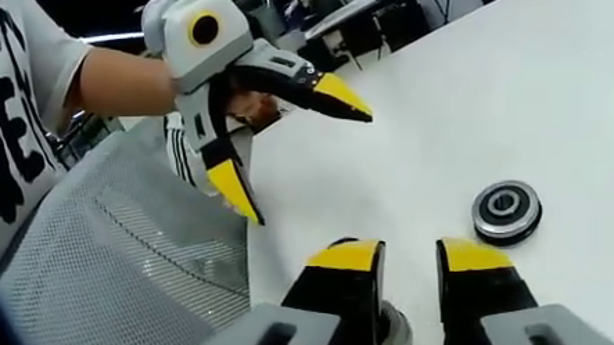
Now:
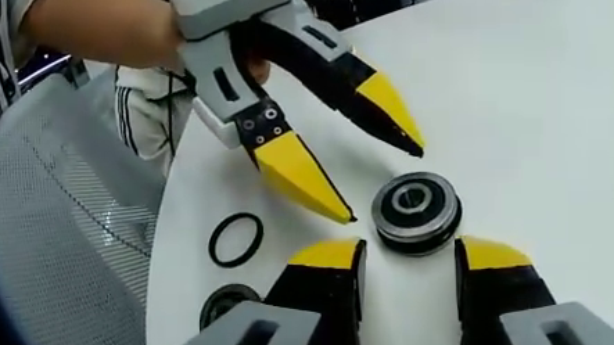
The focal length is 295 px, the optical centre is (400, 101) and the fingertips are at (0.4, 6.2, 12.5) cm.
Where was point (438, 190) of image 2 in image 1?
[524, 195]
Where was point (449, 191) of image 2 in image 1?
[532, 196]
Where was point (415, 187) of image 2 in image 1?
[505, 193]
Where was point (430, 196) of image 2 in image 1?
[518, 200]
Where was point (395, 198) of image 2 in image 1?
[491, 203]
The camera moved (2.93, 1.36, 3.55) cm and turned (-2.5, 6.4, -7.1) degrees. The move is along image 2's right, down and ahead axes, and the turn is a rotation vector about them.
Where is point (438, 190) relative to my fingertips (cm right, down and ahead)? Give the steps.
Same point in image 1: (524, 195)
Lens distortion: too large to triangulate
Depth ≈ 13.7 cm
Right of the camera ≈ 1.9 cm
Down from the camera ≈ 4.3 cm
Offset = (right, down, depth) − fingertips = (1.9, 4.3, 13.7) − (0.4, 6.2, 12.5) = (1.5, -1.9, 1.2) cm
Would closing now pinch that exact spot? no
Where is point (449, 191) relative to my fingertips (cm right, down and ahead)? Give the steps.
Same point in image 1: (532, 196)
Lens distortion: too large to triangulate
Depth ≈ 13.5 cm
Right of the camera ≈ 2.4 cm
Down from the camera ≈ 4.3 cm
Offset = (right, down, depth) − fingertips = (2.4, 4.3, 13.5) − (0.4, 6.2, 12.5) = (2.0, -1.9, 1.0) cm
Would closing now pinch that exact spot? no
